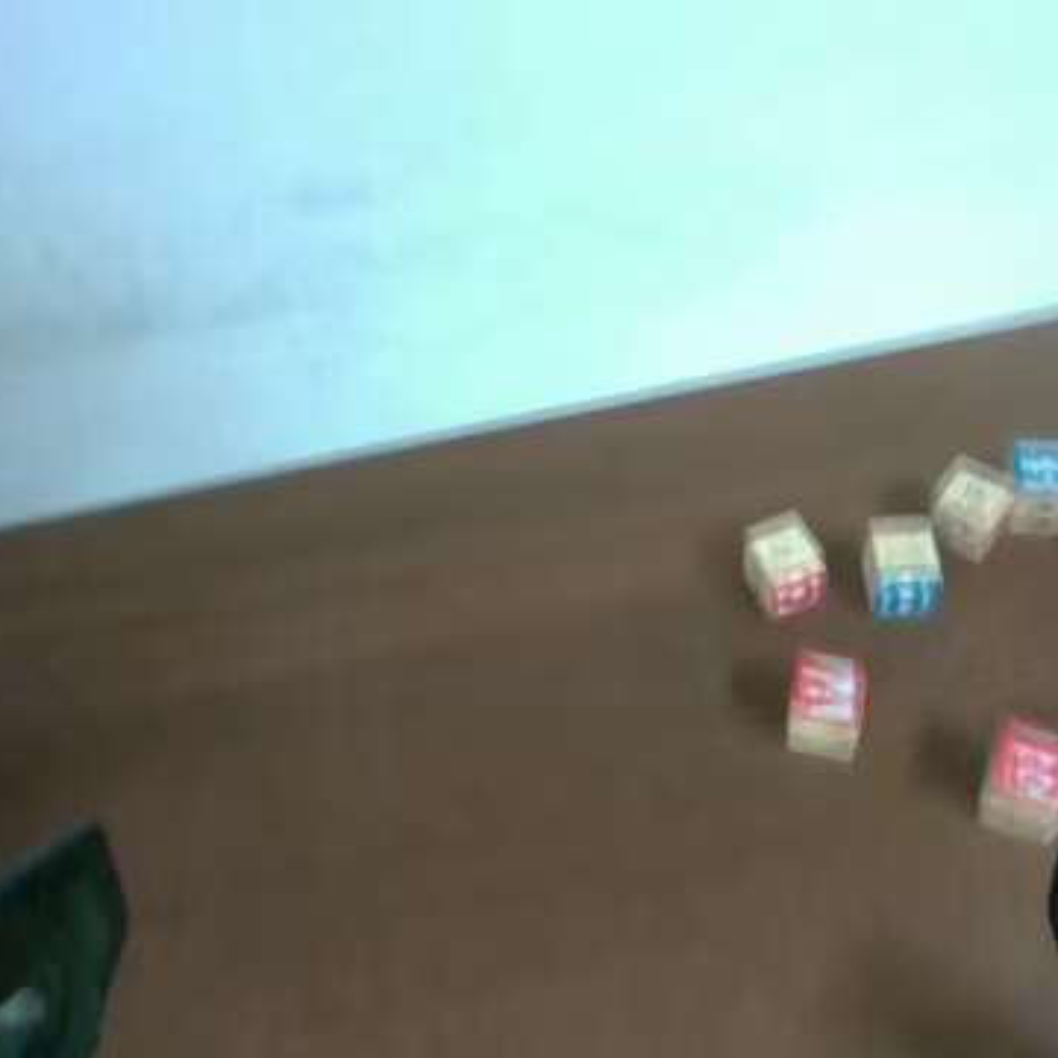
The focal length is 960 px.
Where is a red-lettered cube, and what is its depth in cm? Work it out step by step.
Pixel: (830, 677)
Endpoints: (818, 753), (836, 658)
Apparent span = √((836 - 818)² + (753 - 658)²) = 97 px
Real span ≈ 4.5 cm
Distance from the camera = focal length × real span / apparent span = 960 × 4.5 / 97 = 44.5 cm
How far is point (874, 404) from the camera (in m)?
0.573
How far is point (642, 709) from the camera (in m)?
0.462
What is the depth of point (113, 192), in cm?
43.7
